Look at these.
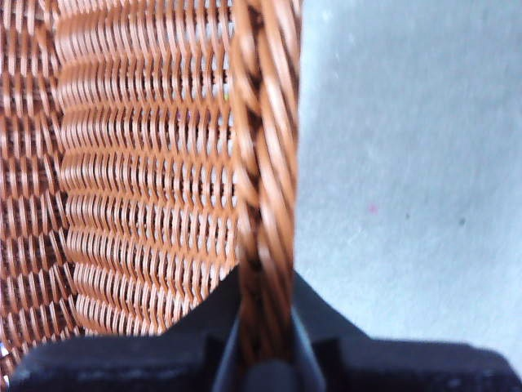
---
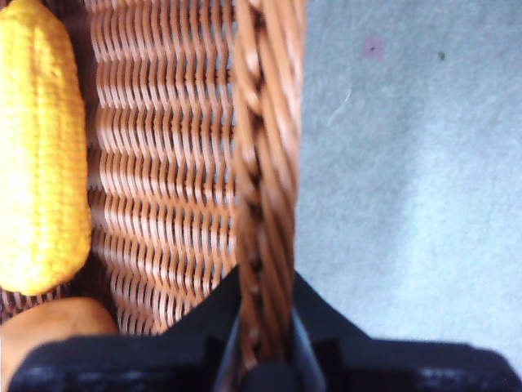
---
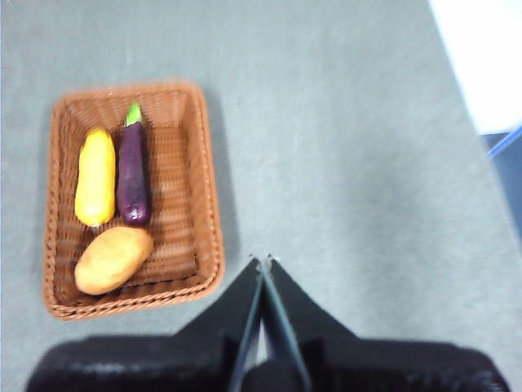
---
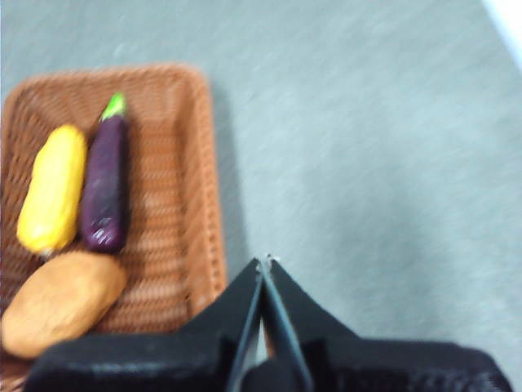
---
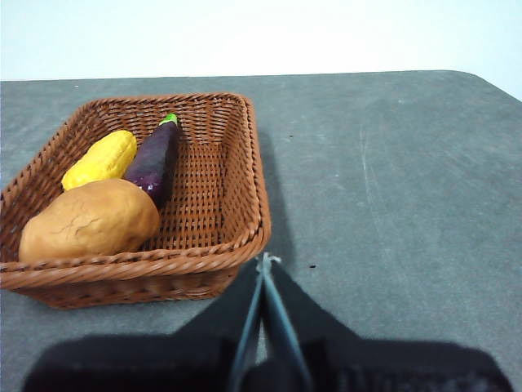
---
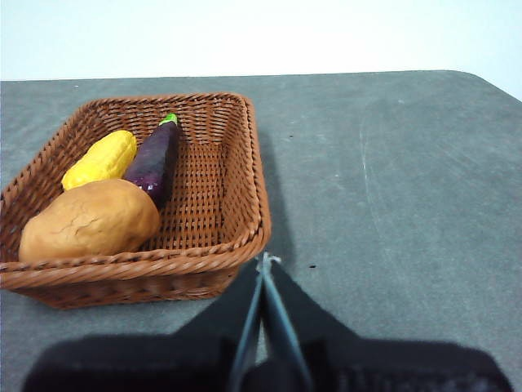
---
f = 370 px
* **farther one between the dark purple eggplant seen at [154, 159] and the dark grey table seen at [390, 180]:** dark grey table
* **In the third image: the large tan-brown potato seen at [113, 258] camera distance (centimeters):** 40
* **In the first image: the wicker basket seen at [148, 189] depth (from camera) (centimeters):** 19
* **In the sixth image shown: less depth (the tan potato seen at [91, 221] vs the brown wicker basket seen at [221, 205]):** tan potato
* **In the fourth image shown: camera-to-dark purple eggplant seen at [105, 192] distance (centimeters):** 33
